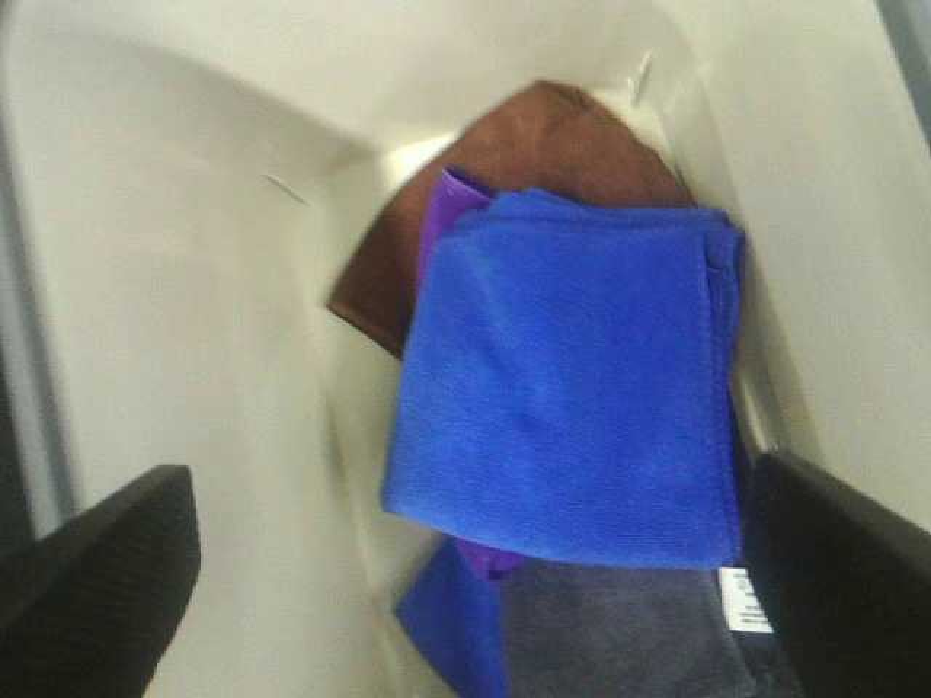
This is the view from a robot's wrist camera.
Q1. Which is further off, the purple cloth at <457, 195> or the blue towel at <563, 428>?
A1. The purple cloth

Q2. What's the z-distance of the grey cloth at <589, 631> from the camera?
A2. Roughly 0.339 m

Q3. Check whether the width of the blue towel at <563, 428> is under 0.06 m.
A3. Nope

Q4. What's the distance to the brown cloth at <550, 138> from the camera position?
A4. Roughly 0.387 m

